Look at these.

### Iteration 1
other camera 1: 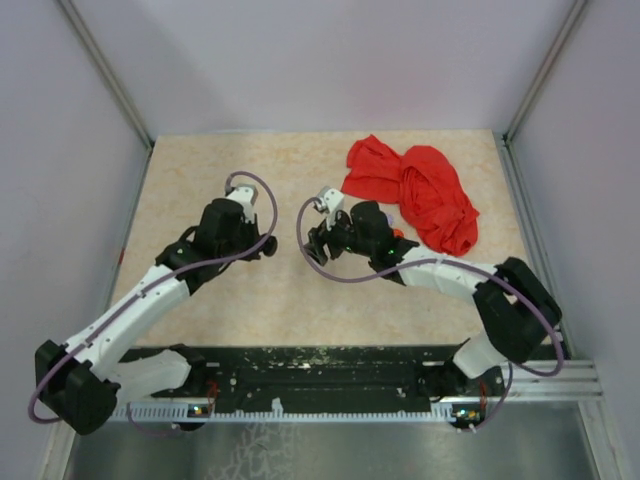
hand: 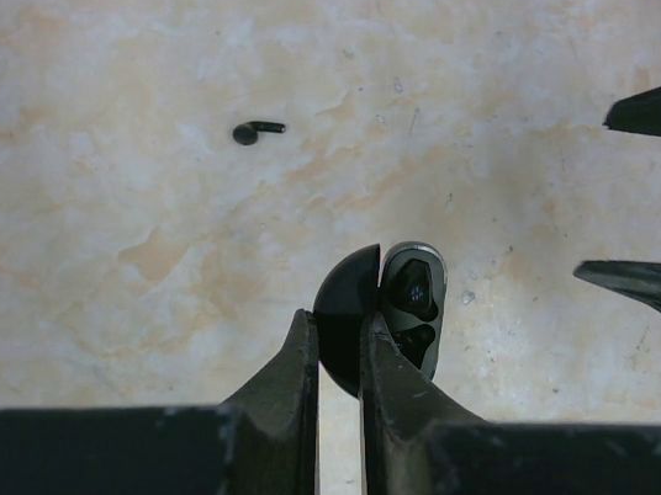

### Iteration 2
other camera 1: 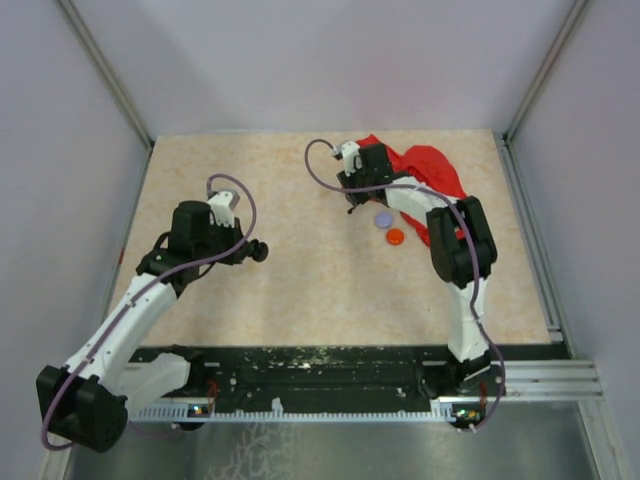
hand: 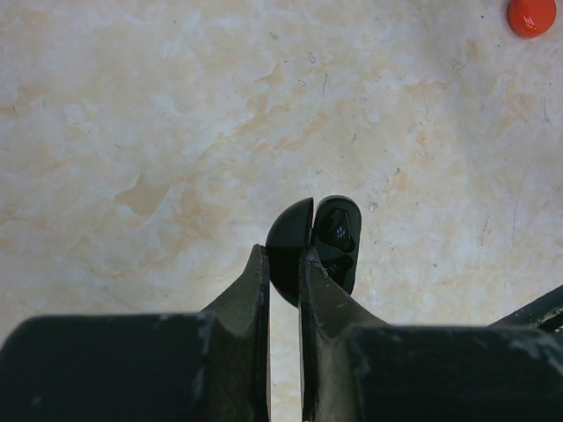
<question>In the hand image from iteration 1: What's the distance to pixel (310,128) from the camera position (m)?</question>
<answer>0.309 m.</answer>
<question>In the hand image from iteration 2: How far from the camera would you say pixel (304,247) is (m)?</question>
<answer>0.136 m.</answer>
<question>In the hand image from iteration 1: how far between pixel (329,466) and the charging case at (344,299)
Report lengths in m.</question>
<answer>0.208 m.</answer>
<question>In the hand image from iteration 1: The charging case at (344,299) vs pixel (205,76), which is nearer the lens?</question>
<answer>The charging case at (344,299).</answer>
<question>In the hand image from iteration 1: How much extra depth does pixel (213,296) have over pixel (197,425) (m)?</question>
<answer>0.264 m.</answer>
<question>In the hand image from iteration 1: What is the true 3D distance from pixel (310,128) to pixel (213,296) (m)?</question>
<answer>0.122 m.</answer>
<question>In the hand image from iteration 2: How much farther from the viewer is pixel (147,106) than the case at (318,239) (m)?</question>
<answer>0.127 m.</answer>
